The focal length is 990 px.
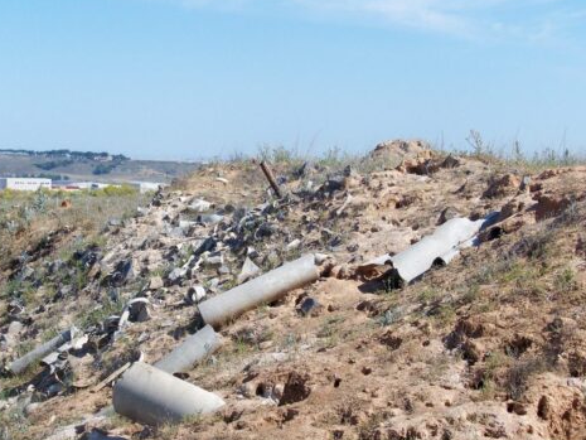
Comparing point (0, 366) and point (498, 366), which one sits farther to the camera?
point (0, 366)

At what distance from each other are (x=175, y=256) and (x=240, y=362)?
3.98 m

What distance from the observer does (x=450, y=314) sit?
6743 millimetres

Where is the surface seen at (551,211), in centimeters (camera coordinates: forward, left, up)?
(885, -229, 8)

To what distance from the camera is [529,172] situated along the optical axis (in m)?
10.8

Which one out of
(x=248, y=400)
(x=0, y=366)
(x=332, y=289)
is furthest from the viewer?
(x=0, y=366)

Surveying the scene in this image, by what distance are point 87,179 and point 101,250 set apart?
188 ft

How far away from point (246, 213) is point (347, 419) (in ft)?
21.8

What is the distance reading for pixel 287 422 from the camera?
5807 mm

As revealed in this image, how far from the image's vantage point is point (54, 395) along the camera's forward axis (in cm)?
898

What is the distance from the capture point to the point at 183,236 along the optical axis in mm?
12291

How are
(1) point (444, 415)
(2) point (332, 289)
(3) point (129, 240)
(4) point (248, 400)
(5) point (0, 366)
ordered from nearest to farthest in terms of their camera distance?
1. (1) point (444, 415)
2. (4) point (248, 400)
3. (2) point (332, 289)
4. (5) point (0, 366)
5. (3) point (129, 240)

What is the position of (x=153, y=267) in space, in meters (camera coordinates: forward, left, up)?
(11.37, 1.62, -0.56)

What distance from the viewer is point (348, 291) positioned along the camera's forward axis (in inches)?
342

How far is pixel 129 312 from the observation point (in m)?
10.0

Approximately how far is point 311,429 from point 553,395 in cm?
136

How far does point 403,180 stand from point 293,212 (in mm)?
1344

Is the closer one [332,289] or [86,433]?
[86,433]

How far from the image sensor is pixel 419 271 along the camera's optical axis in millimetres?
8488

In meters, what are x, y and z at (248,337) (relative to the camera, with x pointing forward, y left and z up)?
(8.39, 0.38, -1.00)

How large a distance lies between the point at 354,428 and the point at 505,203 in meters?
4.71

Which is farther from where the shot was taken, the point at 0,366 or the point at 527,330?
the point at 0,366

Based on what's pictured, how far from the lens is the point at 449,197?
10741 mm
